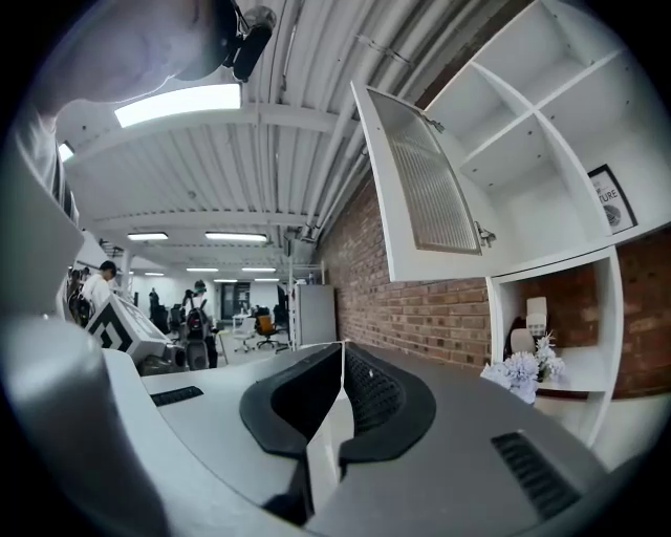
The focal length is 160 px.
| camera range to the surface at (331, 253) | 261.4 cm |
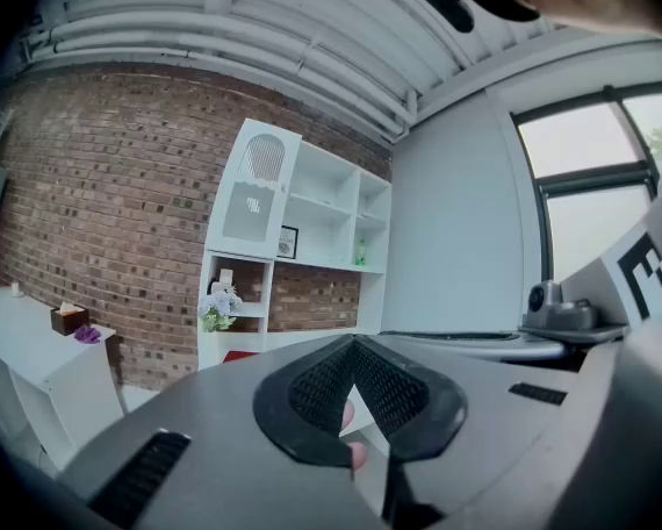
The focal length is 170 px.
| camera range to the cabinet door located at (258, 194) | 71.0 cm |
